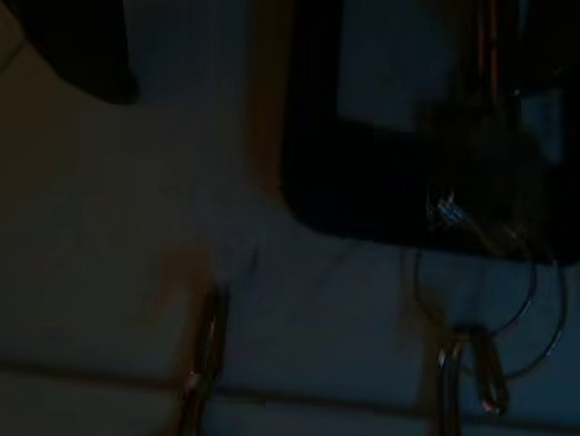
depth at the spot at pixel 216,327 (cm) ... 9.9
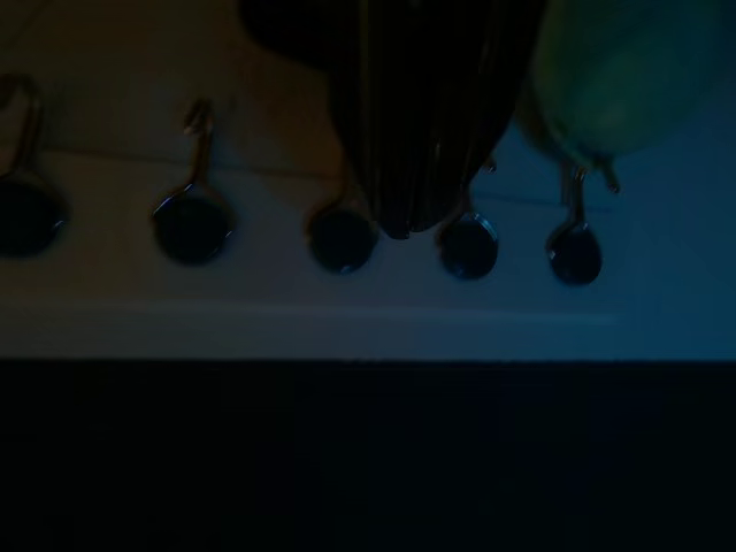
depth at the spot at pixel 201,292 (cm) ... 12.4
